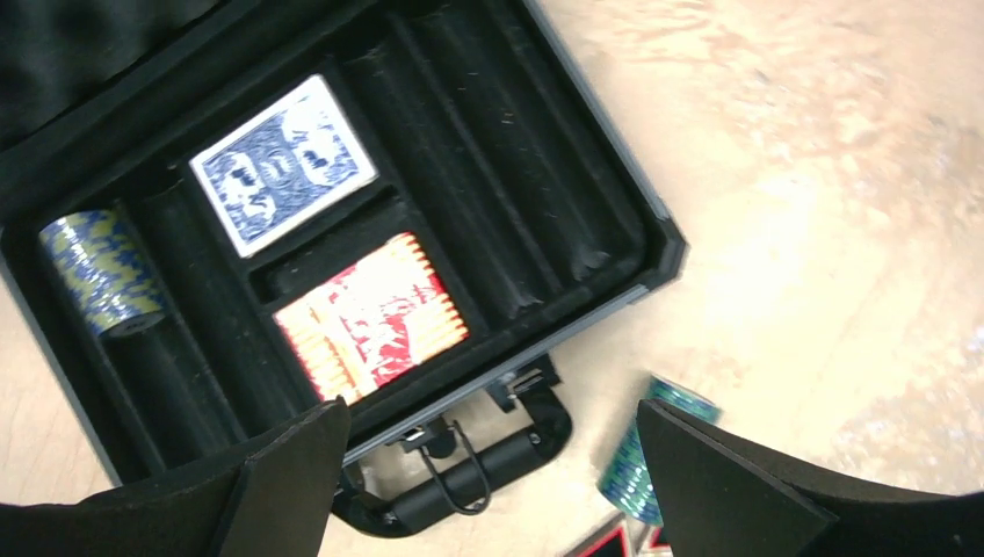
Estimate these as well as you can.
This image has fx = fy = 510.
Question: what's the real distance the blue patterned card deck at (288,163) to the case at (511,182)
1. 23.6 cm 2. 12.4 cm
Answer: 2. 12.4 cm

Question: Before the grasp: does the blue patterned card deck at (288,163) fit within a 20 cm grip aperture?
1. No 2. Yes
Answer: 2. Yes

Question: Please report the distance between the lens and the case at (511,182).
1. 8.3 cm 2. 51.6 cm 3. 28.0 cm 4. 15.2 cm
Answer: 3. 28.0 cm

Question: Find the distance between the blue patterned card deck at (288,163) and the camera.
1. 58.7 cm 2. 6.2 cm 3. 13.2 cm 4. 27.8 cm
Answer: 4. 27.8 cm

